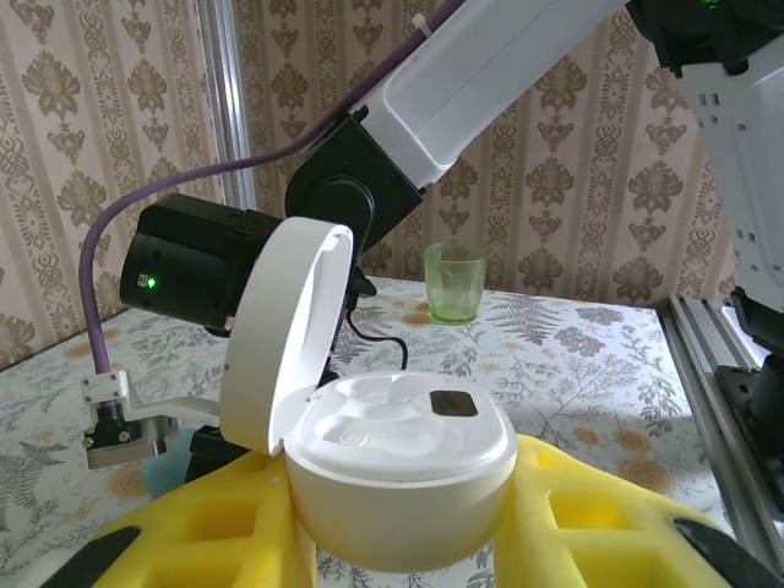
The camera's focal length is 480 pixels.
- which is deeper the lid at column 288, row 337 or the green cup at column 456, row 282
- The green cup
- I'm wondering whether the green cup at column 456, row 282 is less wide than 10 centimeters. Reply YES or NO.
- YES
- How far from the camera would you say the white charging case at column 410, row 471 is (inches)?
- Approx. 2.6 inches
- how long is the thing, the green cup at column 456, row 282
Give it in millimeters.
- Approx. 109 millimeters
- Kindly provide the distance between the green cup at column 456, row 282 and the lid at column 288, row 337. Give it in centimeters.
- Approx. 53.4 centimeters
